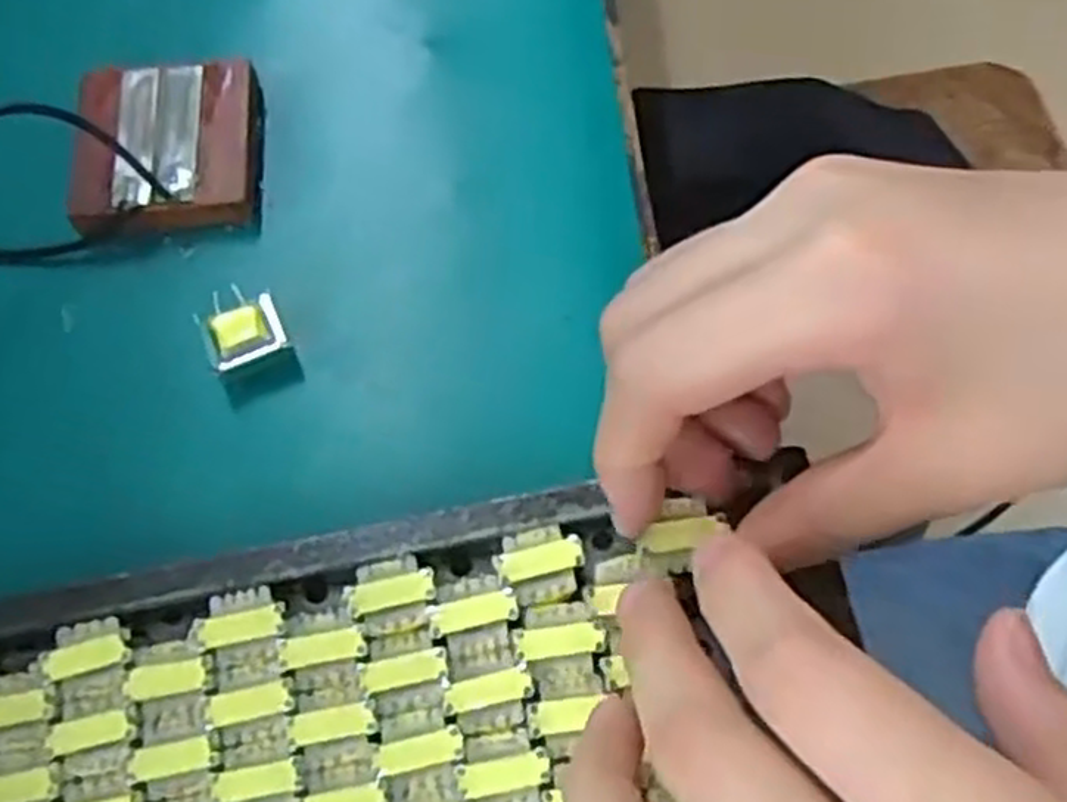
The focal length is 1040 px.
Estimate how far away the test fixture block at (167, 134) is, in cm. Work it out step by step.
Endpoints: (73, 147), (263, 147)
Physical span ≈ 5.3 cm
Span in pixels = 263 - 73 = 190 px
Depth = focal length · physical span / span in pixels = 1040 · 5.3 / 190 = 29.0 cm
